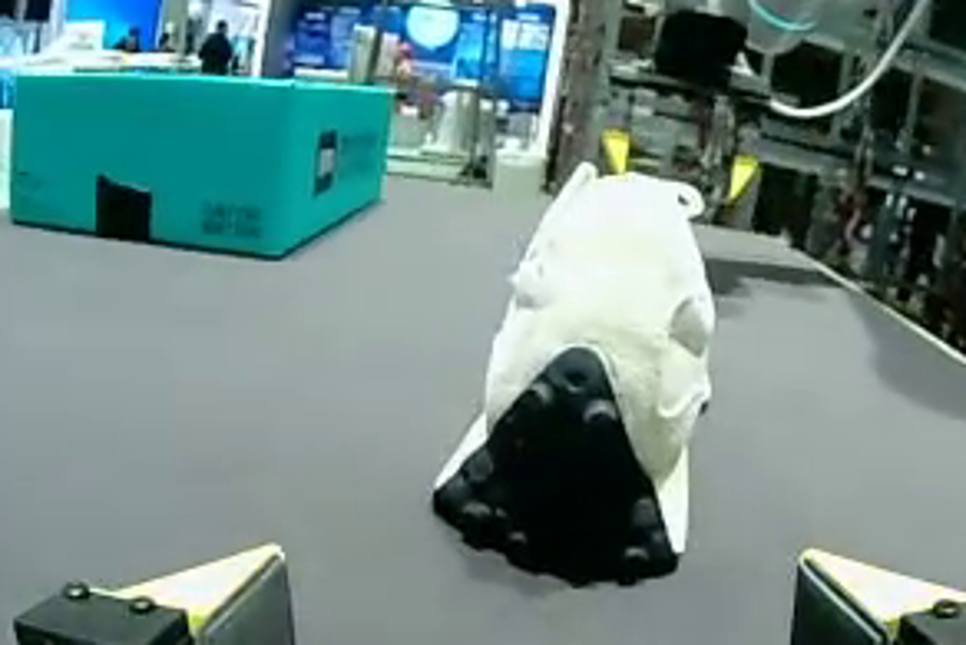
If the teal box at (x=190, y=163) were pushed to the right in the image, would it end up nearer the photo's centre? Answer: yes
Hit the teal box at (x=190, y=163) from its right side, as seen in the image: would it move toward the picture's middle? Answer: no
